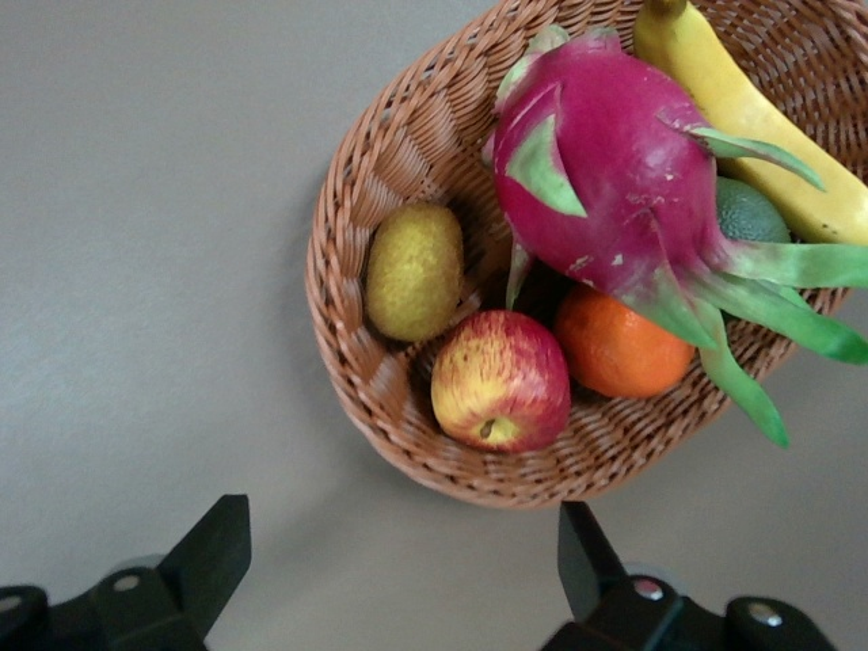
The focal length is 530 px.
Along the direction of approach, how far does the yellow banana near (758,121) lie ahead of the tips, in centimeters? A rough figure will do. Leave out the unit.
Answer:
14
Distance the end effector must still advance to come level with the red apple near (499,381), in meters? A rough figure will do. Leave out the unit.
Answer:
0.09
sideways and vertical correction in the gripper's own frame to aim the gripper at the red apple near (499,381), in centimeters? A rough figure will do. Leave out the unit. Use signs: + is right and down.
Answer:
(4, -3)
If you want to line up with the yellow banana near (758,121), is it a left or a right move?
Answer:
right
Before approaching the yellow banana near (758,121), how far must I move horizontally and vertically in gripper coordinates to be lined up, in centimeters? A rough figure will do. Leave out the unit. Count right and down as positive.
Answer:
(19, -17)
